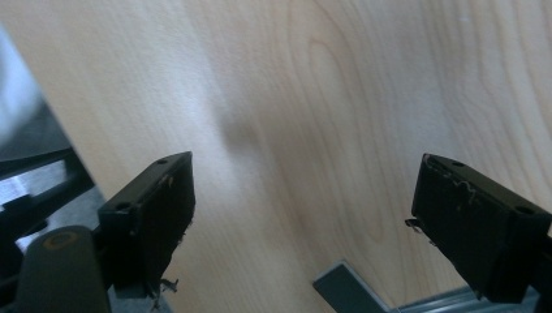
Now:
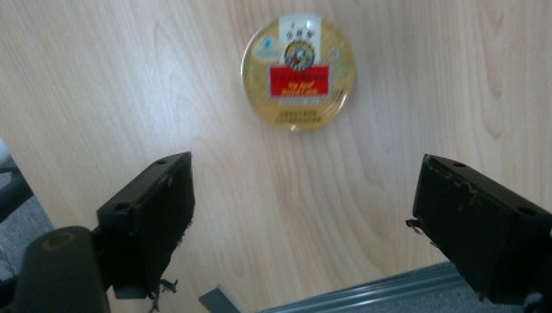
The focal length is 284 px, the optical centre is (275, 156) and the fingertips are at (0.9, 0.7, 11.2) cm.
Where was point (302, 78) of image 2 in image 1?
out of view
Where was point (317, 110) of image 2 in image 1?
out of view
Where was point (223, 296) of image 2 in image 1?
[352, 279]
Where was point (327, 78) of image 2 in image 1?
out of view
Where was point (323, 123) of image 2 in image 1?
out of view
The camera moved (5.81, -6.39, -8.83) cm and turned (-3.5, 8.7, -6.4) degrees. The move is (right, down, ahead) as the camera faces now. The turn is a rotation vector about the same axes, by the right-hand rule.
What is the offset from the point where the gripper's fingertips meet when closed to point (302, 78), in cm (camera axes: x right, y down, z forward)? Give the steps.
Match in image 1: out of view, so can't triangulate
Estimated depth: about 17.3 cm
Right of the camera = (x - centre x) * depth / focal length = (302 - 275) * 17.3 / 284 = 1.6 cm
Down from the camera = (y - centre y) * depth / focal length = (78 - 156) * 17.3 / 284 = -4.8 cm
Offset = (right, down, depth) - fingertips = (1.6, -4.8, 17.3) - (0.9, 0.7, 11.2) = (0.7, -5.5, 6.1) cm
Is that point where the fingertips would close? no
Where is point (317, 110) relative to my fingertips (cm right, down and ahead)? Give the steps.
Match in image 1: out of view, so can't triangulate
Estimated depth: about 18.0 cm
Right of the camera = (x - centre x) * depth / focal length = (317 - 275) * 18.0 / 284 = 2.7 cm
Down from the camera = (y - centre y) * depth / focal length = (110 - 156) * 18.0 / 284 = -2.9 cm
Offset = (right, down, depth) - fingertips = (2.7, -2.9, 18.0) - (0.9, 0.7, 11.2) = (1.8, -3.6, 6.8) cm
Is that point where the fingertips would close? no
